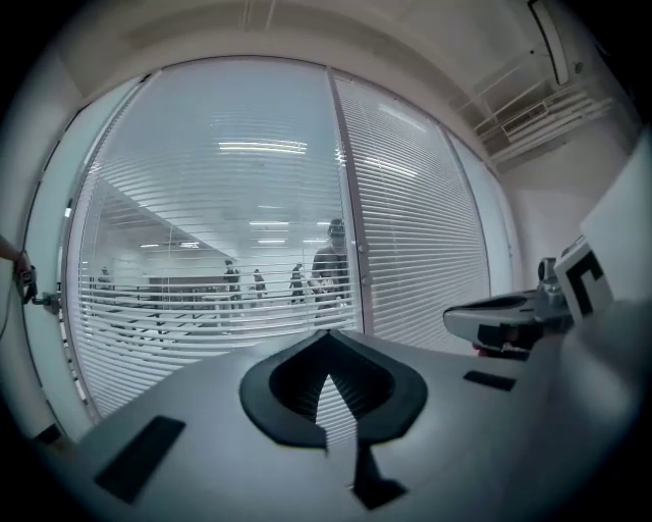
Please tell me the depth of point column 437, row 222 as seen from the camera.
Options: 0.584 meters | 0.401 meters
0.584 meters
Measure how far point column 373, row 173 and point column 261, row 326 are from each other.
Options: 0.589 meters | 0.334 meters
0.589 meters
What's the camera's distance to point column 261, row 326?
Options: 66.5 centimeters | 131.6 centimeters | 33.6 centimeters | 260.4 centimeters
33.6 centimeters
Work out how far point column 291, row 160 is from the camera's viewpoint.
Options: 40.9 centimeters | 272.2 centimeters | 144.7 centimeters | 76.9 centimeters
40.9 centimeters
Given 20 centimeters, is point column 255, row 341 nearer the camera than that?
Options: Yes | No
No
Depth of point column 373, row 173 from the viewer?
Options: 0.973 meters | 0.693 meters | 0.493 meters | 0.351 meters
0.493 meters
